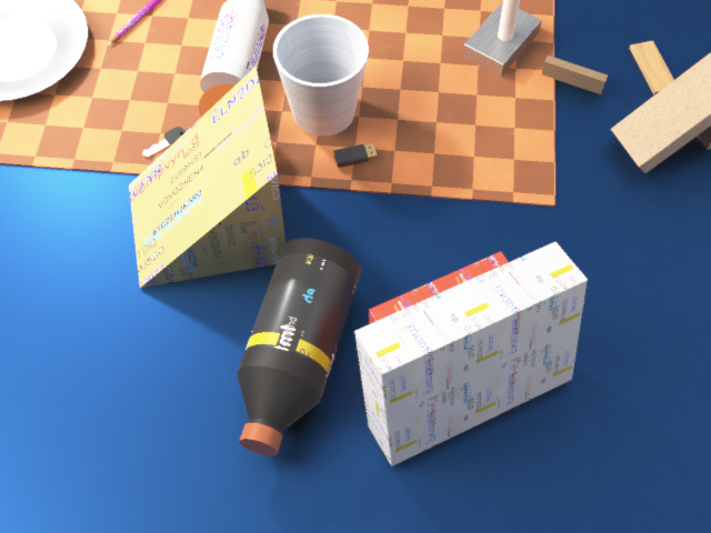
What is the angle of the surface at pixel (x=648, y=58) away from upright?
90 degrees.
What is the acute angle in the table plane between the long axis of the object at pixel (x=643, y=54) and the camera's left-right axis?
75 degrees.
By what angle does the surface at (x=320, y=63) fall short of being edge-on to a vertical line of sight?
9 degrees.
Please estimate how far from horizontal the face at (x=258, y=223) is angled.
90 degrees.
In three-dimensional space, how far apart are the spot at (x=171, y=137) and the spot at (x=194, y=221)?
147 mm.
